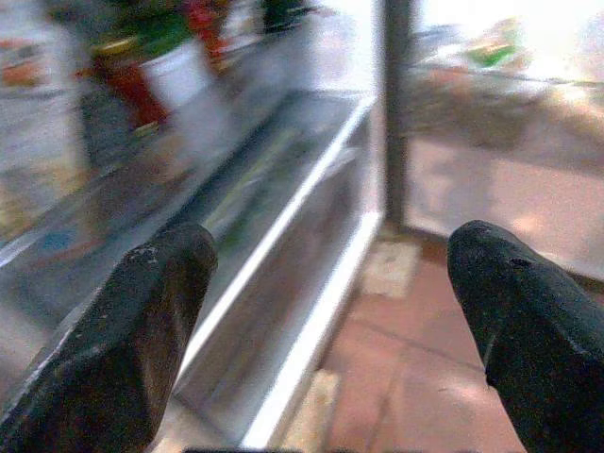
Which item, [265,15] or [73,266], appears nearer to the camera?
[73,266]

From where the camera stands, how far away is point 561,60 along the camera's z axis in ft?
1.436

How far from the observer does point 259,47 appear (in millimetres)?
511

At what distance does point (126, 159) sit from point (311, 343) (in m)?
0.409

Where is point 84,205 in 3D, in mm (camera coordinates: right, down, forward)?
(-193, -17, 349)

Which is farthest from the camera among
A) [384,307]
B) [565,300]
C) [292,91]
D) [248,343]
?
[384,307]

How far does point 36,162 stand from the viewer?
0.307 meters

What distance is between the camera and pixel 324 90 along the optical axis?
24.36 inches

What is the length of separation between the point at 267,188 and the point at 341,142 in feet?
0.404

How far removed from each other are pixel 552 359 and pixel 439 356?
2.387ft

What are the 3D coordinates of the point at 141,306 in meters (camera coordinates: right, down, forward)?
(-0.026, 0.013, 0.062)

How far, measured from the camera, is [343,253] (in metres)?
0.733

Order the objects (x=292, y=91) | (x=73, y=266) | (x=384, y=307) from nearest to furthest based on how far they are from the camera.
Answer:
(x=73, y=266) < (x=292, y=91) < (x=384, y=307)

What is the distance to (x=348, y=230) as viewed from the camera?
2.396 ft

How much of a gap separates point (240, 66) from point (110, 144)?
20.8 cm

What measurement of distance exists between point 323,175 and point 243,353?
241 millimetres

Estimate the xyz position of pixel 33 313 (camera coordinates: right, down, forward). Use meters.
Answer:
(-0.225, 0.075, 0.330)

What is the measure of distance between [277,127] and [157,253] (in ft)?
1.697

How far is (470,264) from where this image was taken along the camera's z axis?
8.8 centimetres

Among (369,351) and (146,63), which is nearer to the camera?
(146,63)

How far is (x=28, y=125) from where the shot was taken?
0.969 ft

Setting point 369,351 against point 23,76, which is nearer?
point 23,76

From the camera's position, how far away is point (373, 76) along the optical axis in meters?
0.569
